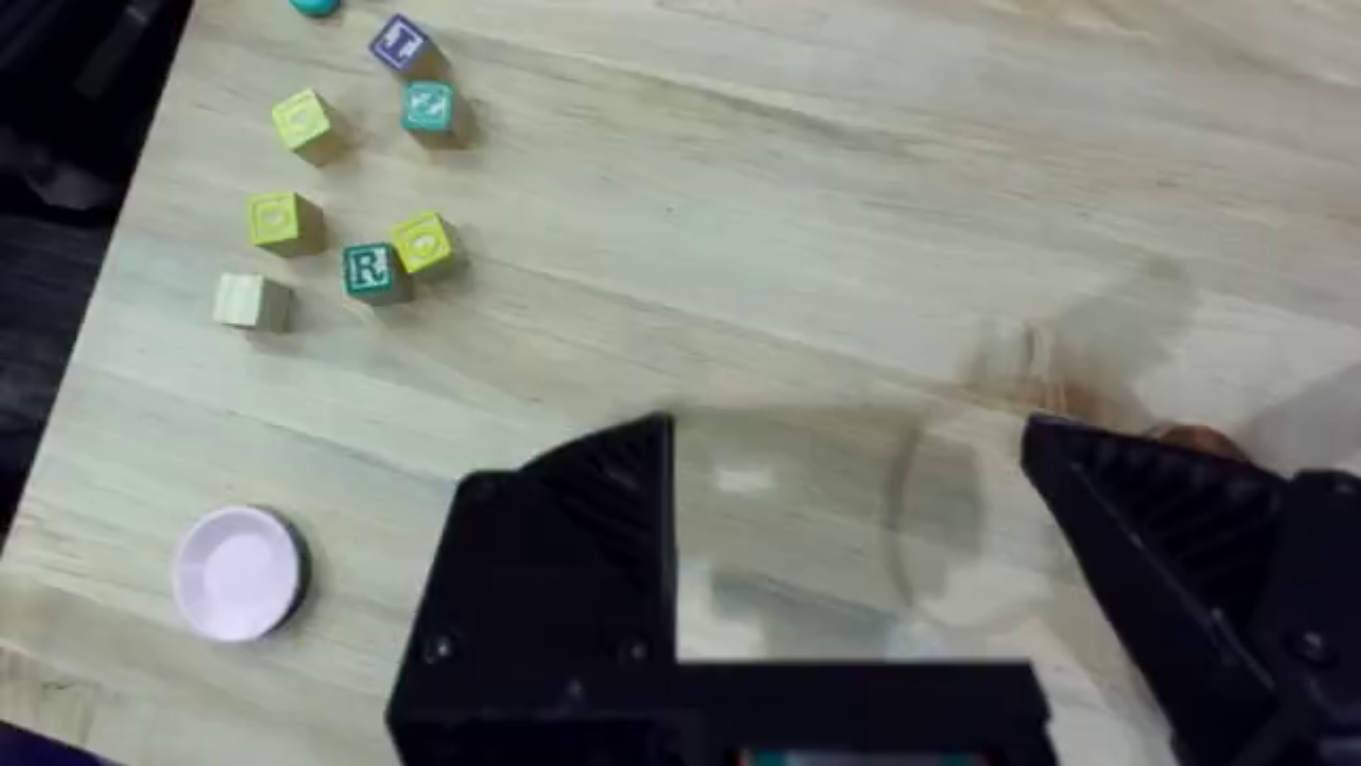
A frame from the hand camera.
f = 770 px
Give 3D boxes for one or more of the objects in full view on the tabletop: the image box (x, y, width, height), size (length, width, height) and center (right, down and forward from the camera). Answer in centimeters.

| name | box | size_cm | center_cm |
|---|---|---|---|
| plain wooden block | [342, 243, 71, 63] | [3.3, 3.1, 3.3] | [-18.3, -6.5, 47.7] |
| yellow letter block | [393, 211, 64, 68] | [3.6, 3.3, 3.3] | [-15.1, -8.1, 47.7] |
| plain wooden block | [213, 274, 78, 58] | [3.0, 3.0, 3.3] | [-26.5, -4.7, 48.2] |
| plain wooden block | [249, 192, 76, 65] | [3.2, 3.2, 3.3] | [-24.6, -9.8, 48.7] |
| yellow letter block | [272, 89, 73, 77] | [3.4, 3.2, 3.4] | [-23.2, -16.1, 49.3] |

